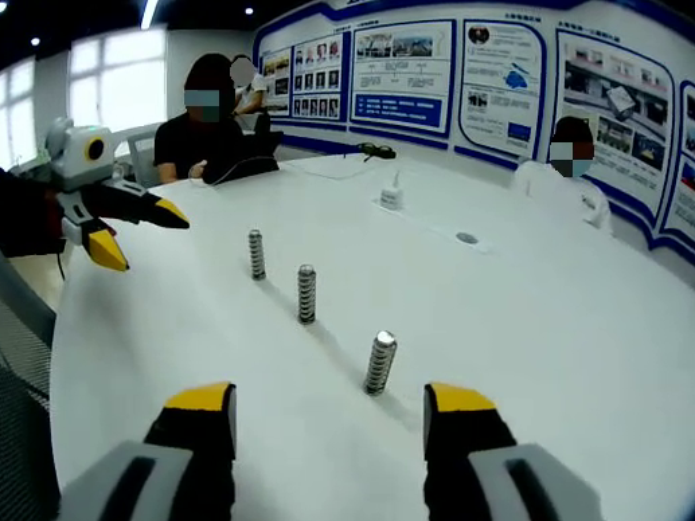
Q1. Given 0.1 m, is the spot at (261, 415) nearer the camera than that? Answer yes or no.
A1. no

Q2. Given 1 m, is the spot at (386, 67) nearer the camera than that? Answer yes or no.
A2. no

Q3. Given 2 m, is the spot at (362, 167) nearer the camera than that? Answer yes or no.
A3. yes

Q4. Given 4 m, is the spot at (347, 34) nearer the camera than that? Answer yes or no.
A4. yes

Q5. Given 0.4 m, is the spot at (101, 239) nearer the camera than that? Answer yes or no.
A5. yes

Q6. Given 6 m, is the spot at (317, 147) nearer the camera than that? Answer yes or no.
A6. yes

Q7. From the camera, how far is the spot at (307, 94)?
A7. about 3.1 m

